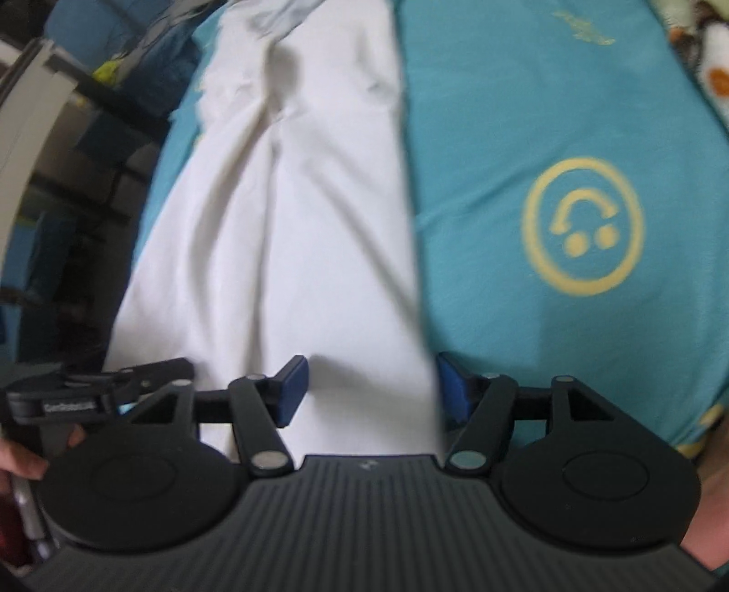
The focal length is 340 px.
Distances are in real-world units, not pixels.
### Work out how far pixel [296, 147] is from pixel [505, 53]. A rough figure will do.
170 mm

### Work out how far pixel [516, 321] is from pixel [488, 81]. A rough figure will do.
160 mm

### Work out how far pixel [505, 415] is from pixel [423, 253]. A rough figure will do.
115 mm

